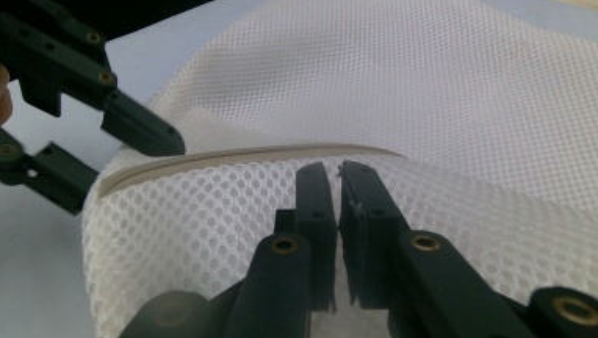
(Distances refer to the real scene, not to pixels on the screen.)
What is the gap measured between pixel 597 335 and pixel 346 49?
23.4 centimetres

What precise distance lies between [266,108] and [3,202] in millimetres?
210

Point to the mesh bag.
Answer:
(473, 100)

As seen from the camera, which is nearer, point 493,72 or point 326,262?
point 326,262

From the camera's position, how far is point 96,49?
16.8 centimetres

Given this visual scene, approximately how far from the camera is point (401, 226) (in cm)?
7.8

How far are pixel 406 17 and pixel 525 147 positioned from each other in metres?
0.125

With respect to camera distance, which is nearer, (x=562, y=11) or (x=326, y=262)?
(x=326, y=262)

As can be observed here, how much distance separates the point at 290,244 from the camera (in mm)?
72

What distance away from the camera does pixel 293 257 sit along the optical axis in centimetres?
6.6

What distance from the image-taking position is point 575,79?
0.224 metres

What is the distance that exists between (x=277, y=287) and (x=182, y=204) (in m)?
0.084

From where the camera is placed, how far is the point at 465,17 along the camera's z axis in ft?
0.813

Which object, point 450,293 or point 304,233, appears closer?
point 450,293

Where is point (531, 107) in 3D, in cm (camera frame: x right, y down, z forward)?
(15.6, -4.2, 22.5)

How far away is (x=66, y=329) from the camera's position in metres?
0.185

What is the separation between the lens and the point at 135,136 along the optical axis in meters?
0.165

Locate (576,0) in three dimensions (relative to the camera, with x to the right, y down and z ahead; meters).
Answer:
(0.273, -0.165, 0.329)
